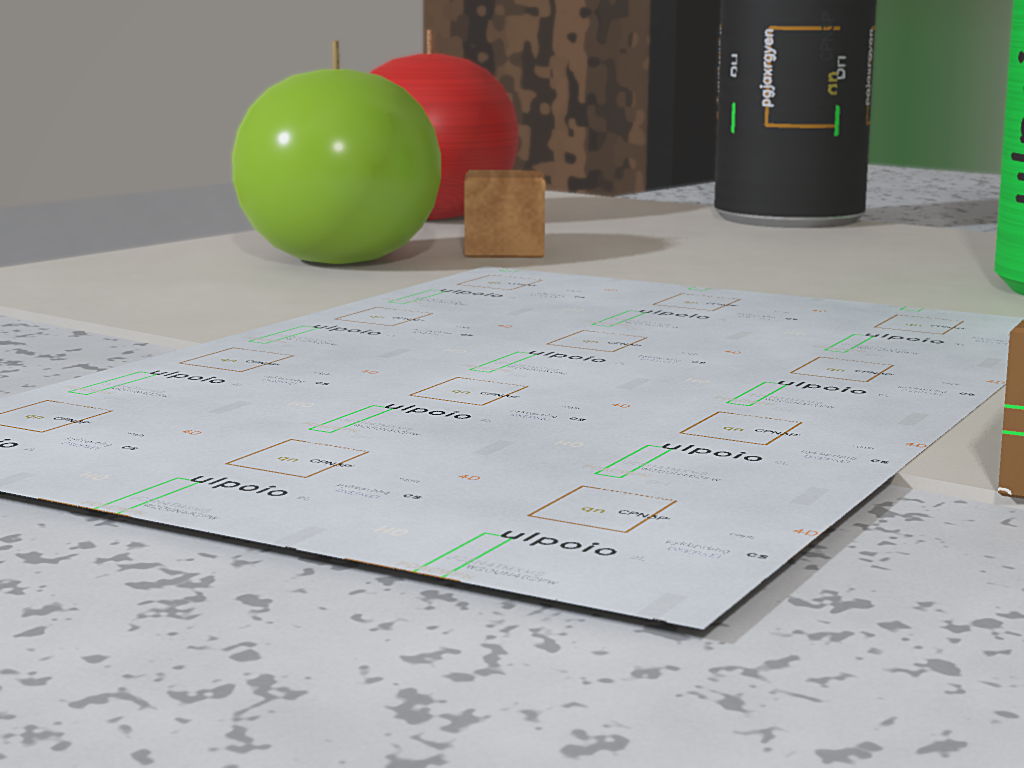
### Who is nearer to the camera, point (0, 386) or point (714, 146)?
Point (0, 386)

### What's the depth to the block seen at (504, 214)?
64.3 cm

### Could you estimate how far point (863, 302) is from the camera?
56.1 cm

### distance camera point (989, 366)
46.7 cm

### What's the camera depth reading for point (507, 276)?
60.5 cm

### Farther one, point (996, 426) or point (278, 152)?
Point (278, 152)

